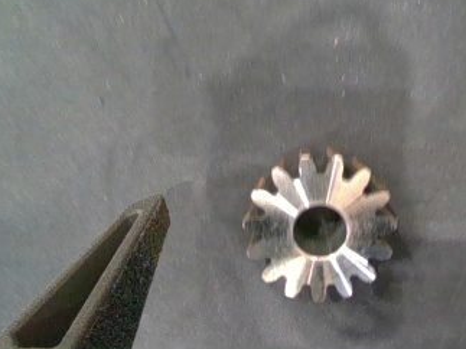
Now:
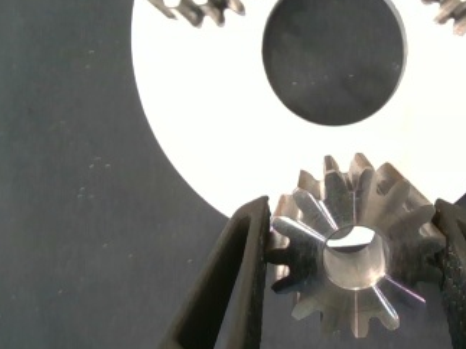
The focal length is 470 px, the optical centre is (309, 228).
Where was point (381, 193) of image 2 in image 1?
moved
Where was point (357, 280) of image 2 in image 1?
moved
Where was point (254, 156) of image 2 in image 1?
out of view
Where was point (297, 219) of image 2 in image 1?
moved
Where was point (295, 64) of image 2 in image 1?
out of view
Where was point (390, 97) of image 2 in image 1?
out of view
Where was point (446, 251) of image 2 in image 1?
on the gripper
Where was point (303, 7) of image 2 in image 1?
out of view
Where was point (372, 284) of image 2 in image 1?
moved
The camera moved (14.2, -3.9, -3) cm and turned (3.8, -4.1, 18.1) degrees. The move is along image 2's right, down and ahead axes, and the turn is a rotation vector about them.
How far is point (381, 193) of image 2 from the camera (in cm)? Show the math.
In image 1: it moved, so can't triangulate
Estimated depth ≈ 11.0 cm
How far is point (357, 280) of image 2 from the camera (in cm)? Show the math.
In image 1: it moved, so can't triangulate
Estimated depth ≈ 11.0 cm
